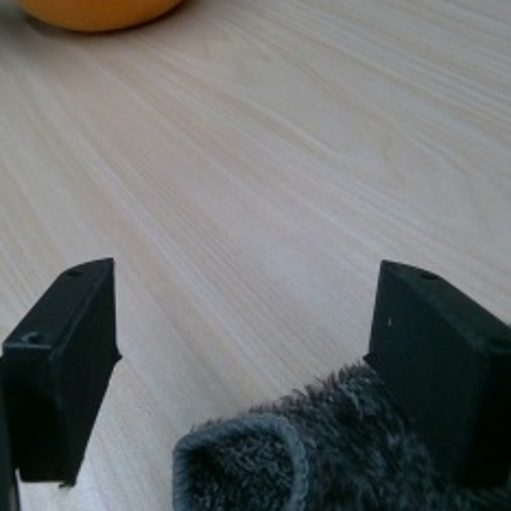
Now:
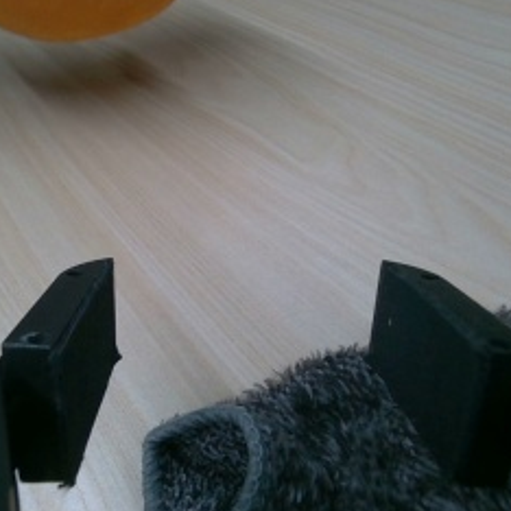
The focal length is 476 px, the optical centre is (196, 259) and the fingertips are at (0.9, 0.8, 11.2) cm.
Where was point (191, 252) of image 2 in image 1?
[218, 244]
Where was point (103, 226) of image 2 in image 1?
[125, 214]
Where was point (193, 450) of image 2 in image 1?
[227, 460]
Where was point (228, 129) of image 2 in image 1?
[256, 115]
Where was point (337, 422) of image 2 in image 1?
[383, 434]
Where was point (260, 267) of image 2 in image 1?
[293, 262]
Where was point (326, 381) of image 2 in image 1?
[374, 390]
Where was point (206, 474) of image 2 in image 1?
[239, 485]
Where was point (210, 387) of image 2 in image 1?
[241, 390]
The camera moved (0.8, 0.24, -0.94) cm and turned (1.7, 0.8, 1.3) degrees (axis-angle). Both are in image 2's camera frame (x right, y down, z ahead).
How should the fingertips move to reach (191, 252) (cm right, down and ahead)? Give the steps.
Same point in image 1: (218, 244)
Lens distortion: small
Without the rotation = (218, 244) rotated by (-1.7, -0.8, -1.3) degrees = (211, 258)
Disparity in x = 211 - 191 = 20 px
Pixels from centre = 211 - 196 = 15 px
Depth = (focal length · move right - pixels from centre · move ahead) / disparity = (476 · 0.8 - 15 · (-0.94)) / 20 = (380.8 - (-14.1)) / 20 = 394.9 / 20 = 19.7 cm
Right of the camera = (x - centre x) · depth / focal length = (191 - 196) · 19.7 / 476 = -0.2 cm
Down from the camera = (y - centre y) · depth / focal length = (252 - 259) · 19.7 / 476 = -0.3 cm
Offset = (right, down, depth) - fingertips = (-0.2, -0.3, 19.7) - (0.9, 0.8, 11.2) = (-1.1, -1.1, 8.5) cm
Between the fingers? no
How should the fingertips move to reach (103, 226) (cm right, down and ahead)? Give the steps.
Same point in image 1: (125, 214)
Lens distortion: small, but the parallax is too slight for a reliable depth
Depth by eye ≈ 21.2 cm
Right of the camera = (x - centre x) · depth / focal length = (103 - 196) · 21.2 / 476 = -4.1 cm
Down from the camera = (y - centre y) · depth / focal length = (226 - 259) · 21.2 / 476 = -1.5 cm
Offset = (right, down, depth) - fingertips = (-4.1, -1.5, 21.2) - (0.9, 0.8, 11.2) = (-5.0, -2.3, 10.0) cm
Between the fingers? no
